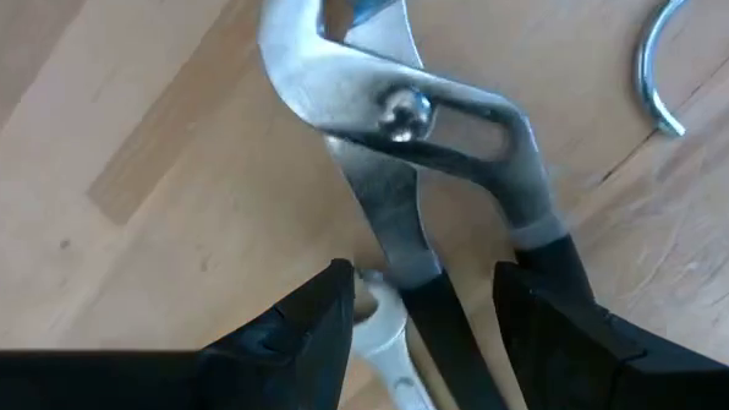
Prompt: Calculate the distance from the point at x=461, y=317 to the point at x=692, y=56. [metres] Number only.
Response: 0.089

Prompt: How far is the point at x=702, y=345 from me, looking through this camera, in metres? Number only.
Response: 0.110

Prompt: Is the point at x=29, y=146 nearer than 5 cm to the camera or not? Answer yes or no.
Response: no

